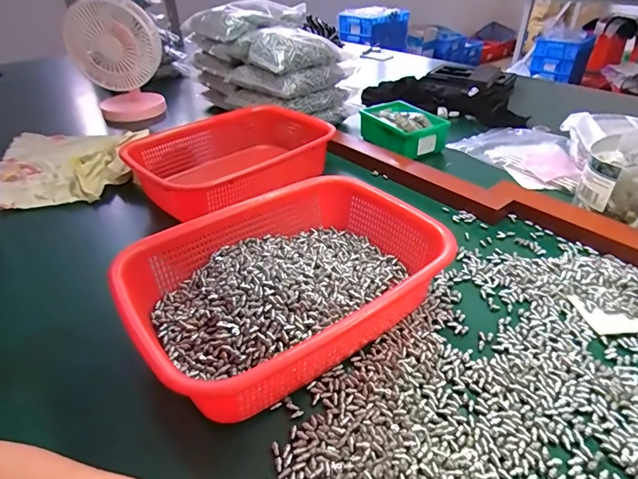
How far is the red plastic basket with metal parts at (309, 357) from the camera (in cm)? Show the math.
Endpoints: (149, 368), (441, 223)
True span ≈ 31.7 cm
Span in pixels = √((441 − 149)² + (368 − 223)²) = 326 px
Focal length ≈ 410 px
Depth = focal length × true span / span in pixels = 410 × 31.7 / 326 = 39.9 cm
